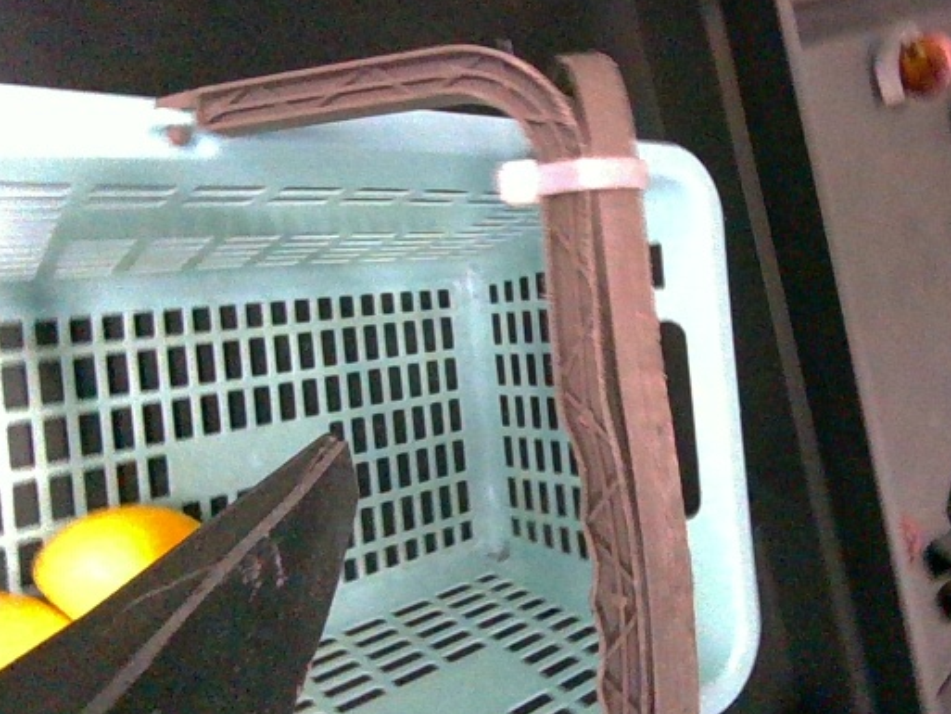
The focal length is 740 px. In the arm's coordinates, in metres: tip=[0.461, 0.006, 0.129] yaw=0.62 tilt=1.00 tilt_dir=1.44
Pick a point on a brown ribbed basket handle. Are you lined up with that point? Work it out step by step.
Brown ribbed basket handle: at (610, 381)
Where the gripper would land if lowered straight down: (30, 408)
Gap right in the picture ≈ 0.055 m
Gap up in the picture ≈ 0.013 m
Picture right, in the arm's axes = (cos(yaw), sin(yaw)) = (cos(0.62), sin(0.62)) = (0.814, 0.581)
Picture up, in the arm's axes = (-sin(yaw), cos(yaw)) = (-0.581, 0.814)
Move = gap right × picture right + gap up × picture up = 0.055 × (0.814, 0.581) + 0.013 × (-0.581, 0.814) = (0.037, 0.043) m
Goal = tip + move = (0.461, 0.006) + (0.037, 0.043) = (0.498, 0.049) m
Length of the move = √(0.037² + 0.043²) = 0.057 m
Lined up (within 0.02 m)? 0.057 ≥ 0.02, so no
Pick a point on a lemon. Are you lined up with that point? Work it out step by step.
Lemon: at (95, 553)
Where the gripper would land if lowered straight down: (30, 408)
Gap right in the picture ≈ 0.023 m
Gap up in the picture ≈ -0.064 m
Picture right, in the arm's axes = (cos(yaw), sin(yaw)) = (cos(0.62), sin(0.62)) = (0.814, 0.581)
Picture up, in the arm's axes = (-sin(yaw), cos(yaw)) = (-0.581, 0.814)
Move = gap right × picture right + gap up × picture up = 0.023 × (0.814, 0.581) + (-0.064) × (-0.581, 0.814) = (0.056, -0.039) m
Goal = tip + move = (0.461, 0.006) + (0.056, -0.039) = (0.517, -0.033) m
Length of the move = √(0.056² + (-0.039)²) = 0.068 m
Lined up (within 0.02 m)? 0.068 ≥ 0.02, so no
